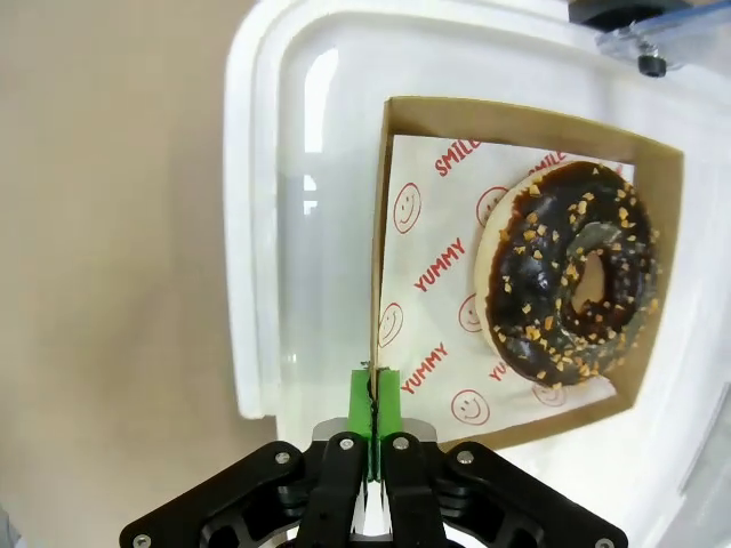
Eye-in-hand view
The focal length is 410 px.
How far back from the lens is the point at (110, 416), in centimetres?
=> The depth is 19.2 centimetres.
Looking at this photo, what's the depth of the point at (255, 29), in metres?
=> The depth is 0.122 metres.
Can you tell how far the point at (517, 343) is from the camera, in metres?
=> About 0.142 metres.
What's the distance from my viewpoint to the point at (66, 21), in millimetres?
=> 133 millimetres from the camera.
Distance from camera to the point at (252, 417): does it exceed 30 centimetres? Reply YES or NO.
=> NO.
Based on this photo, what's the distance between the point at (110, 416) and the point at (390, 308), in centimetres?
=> Around 16.9 centimetres.
